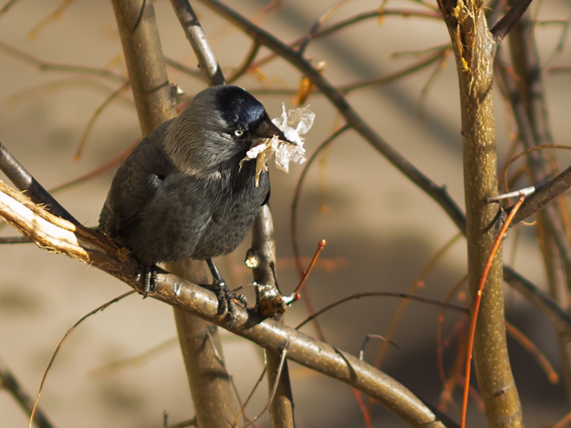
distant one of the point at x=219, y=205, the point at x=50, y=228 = point at x=219, y=205
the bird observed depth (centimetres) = 68
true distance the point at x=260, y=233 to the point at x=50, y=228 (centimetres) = 19
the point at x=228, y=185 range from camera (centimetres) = 69
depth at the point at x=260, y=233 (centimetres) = 71
